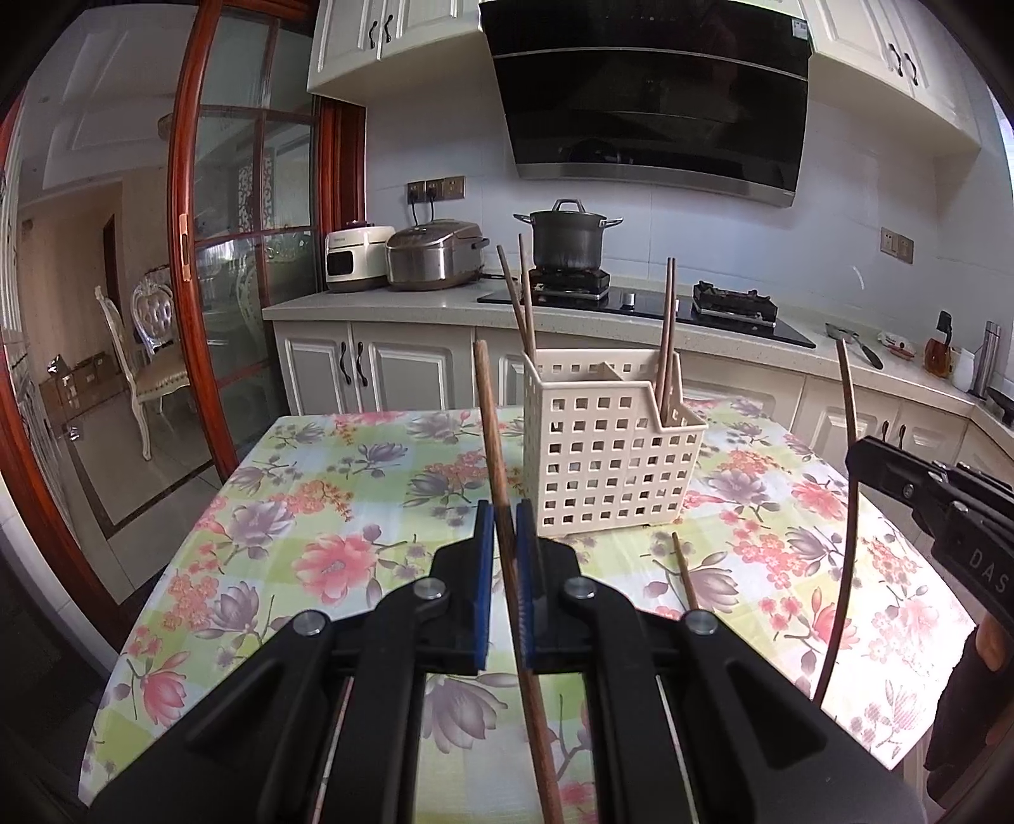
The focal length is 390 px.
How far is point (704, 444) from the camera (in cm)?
48.7
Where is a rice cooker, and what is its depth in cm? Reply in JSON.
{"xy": [357, 250], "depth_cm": 114.6}
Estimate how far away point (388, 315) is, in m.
0.926
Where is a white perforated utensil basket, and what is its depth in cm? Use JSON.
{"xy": [603, 464], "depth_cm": 30.1}
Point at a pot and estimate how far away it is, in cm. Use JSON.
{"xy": [564, 238], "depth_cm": 91.5}
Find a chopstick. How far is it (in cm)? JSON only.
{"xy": [533, 708], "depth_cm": 9.5}
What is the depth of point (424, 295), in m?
1.046
